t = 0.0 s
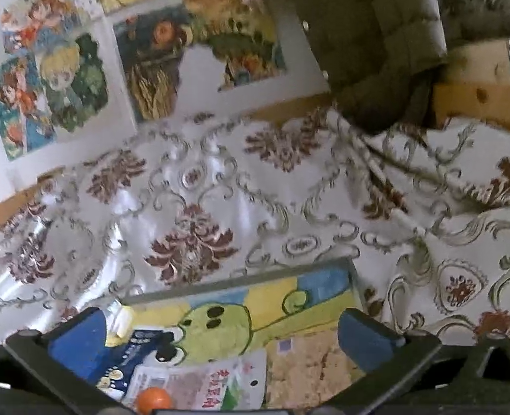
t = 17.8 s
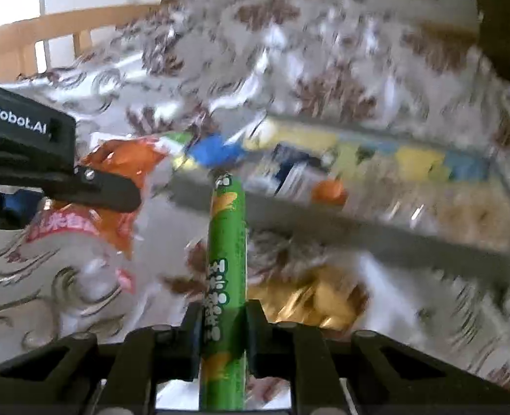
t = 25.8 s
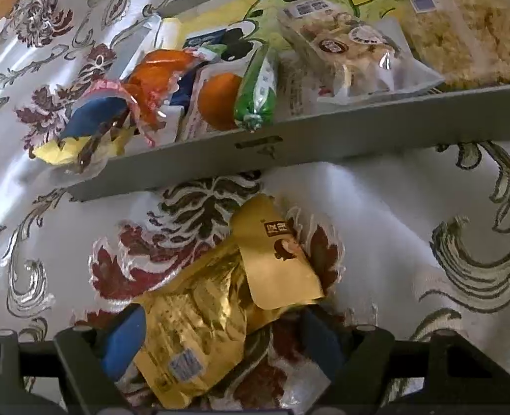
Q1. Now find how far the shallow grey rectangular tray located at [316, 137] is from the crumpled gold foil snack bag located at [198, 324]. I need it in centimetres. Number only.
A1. 10.2

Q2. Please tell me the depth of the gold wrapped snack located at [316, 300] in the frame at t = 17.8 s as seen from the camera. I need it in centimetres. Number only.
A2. 24.8

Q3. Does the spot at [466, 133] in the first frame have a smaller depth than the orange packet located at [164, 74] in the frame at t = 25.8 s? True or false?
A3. false

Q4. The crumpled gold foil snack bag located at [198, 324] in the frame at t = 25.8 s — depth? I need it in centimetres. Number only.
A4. 15.8

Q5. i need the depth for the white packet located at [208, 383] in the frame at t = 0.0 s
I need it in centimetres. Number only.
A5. 33.4

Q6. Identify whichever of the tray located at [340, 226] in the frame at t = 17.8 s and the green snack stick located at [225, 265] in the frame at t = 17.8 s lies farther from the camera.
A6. tray

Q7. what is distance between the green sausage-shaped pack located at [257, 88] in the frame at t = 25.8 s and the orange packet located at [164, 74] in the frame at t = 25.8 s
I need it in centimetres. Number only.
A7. 12.3

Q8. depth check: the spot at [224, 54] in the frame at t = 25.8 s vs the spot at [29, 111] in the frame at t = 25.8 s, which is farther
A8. spot at [29, 111] in the frame at t = 25.8 s

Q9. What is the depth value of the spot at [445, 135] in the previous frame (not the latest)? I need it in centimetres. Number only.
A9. 56.0

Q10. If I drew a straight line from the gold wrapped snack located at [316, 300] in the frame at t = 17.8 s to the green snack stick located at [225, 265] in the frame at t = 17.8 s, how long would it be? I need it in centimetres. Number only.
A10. 13.1

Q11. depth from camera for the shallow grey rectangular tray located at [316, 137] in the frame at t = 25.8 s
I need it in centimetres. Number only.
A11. 16.8

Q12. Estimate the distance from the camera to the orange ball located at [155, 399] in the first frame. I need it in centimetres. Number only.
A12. 29.6

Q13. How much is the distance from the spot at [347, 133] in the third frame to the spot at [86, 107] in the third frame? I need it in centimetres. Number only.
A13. 22.7

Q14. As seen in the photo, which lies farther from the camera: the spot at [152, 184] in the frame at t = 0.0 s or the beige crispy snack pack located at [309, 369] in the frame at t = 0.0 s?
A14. spot at [152, 184] in the frame at t = 0.0 s

